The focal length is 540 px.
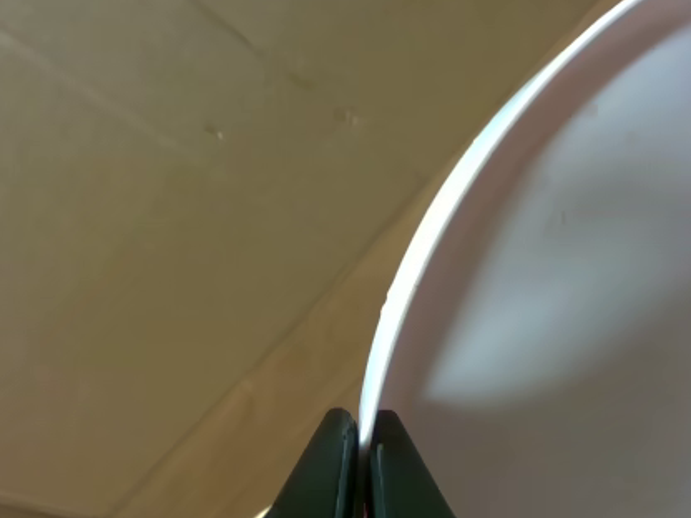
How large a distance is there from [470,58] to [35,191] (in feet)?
1.58

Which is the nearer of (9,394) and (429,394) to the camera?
(429,394)

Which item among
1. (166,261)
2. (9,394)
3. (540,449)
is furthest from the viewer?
(9,394)

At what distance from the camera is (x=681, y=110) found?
9.6cm

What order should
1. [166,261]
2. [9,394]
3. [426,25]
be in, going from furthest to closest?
[9,394]
[166,261]
[426,25]

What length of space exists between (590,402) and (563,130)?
0.06 metres

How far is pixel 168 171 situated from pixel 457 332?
540mm

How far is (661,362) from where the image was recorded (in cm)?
11.3

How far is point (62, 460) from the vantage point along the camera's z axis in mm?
825

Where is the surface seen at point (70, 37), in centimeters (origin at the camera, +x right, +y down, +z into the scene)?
(-25.2, -20.4, 49.4)

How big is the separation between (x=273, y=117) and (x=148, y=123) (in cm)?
12.7

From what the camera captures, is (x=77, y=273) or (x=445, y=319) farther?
(x=77, y=273)

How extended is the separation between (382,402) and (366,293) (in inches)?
21.33

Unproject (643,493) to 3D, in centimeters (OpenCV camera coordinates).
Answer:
(6.9, 5.5, 12.3)

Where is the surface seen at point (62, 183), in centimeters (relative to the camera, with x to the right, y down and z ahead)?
(-29.9, -8.0, 57.5)

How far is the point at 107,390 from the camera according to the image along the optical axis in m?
0.76

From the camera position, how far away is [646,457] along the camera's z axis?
0.395 ft

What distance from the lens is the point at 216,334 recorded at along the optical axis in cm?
73.2

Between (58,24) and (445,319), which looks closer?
(445,319)

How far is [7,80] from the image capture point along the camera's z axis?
50.8 centimetres

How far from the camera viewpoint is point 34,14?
47.9 centimetres

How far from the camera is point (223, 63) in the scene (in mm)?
531

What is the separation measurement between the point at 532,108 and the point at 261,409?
0.67 metres
